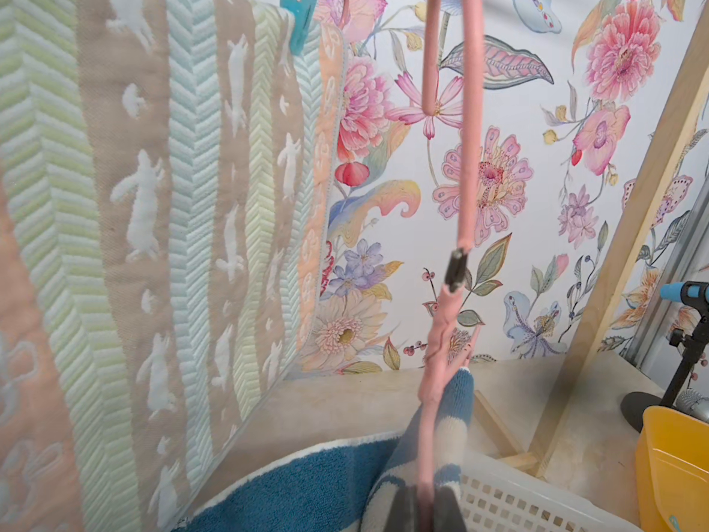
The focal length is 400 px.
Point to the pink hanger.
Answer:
(472, 122)

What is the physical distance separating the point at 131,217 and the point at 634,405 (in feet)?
2.355

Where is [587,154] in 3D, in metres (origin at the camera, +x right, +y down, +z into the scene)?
(0.346, -0.156, 0.555)

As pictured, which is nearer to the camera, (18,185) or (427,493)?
(427,493)

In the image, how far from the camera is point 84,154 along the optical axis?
0.158 m

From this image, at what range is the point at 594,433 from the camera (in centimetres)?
53.1

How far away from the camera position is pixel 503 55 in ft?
1.547

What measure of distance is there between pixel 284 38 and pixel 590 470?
55.3cm

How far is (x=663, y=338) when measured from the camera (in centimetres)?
71.1

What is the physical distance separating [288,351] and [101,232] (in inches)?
8.63

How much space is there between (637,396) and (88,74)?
2.513 feet

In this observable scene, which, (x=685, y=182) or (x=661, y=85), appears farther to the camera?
(x=685, y=182)

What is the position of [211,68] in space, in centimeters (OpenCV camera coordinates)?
(-6.2, -8.3, 20.2)

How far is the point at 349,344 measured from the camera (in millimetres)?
570

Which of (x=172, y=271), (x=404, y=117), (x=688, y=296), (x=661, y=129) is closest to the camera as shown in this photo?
(x=172, y=271)

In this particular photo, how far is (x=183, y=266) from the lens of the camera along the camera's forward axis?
0.216 m

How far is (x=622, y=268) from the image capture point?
0.328m

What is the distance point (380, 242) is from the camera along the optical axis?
52.2 cm
